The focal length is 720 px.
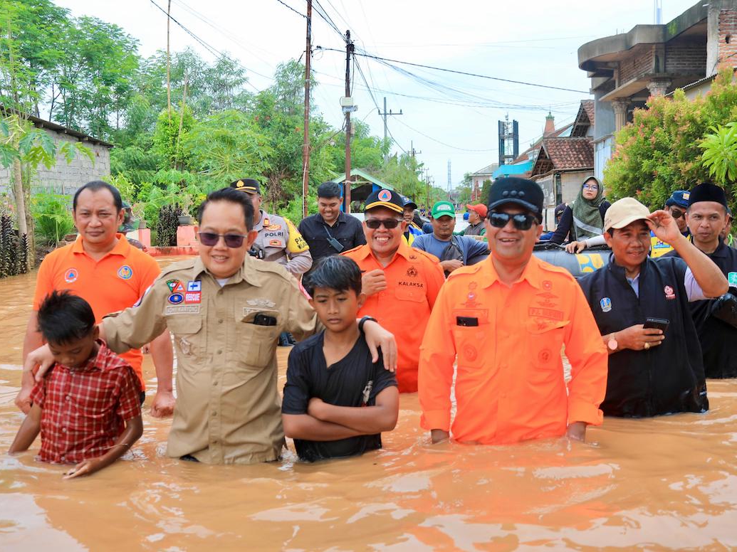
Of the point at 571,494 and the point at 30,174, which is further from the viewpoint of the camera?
the point at 30,174

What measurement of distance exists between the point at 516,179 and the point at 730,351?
2.65 m

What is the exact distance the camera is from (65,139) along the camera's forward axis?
88.9ft

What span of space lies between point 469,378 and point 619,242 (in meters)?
1.21

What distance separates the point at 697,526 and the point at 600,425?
1288mm

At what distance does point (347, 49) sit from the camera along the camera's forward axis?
2757cm

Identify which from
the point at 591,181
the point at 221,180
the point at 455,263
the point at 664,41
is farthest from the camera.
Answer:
the point at 221,180

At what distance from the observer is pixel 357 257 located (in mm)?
5337

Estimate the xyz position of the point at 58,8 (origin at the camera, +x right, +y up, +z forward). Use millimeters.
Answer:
(-17729, 15348, 41362)

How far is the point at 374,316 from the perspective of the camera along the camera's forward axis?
5.20 meters

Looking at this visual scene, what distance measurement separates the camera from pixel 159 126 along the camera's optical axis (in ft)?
115

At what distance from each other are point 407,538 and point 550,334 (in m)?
1.24

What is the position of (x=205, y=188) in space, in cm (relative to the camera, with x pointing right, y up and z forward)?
(-653, 350, 2889)

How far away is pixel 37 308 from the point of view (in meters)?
4.45

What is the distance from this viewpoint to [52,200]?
77.2 feet

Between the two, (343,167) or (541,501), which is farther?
(343,167)

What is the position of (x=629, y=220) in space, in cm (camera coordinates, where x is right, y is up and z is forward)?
(141, 30, 387)

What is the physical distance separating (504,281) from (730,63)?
20578 millimetres

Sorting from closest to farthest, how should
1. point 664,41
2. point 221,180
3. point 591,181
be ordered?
point 591,181 < point 664,41 < point 221,180

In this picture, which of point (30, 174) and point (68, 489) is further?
point (30, 174)

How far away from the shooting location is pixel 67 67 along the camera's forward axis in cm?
4280

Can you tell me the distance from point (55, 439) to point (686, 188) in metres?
15.9

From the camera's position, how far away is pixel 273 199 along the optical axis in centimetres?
3624
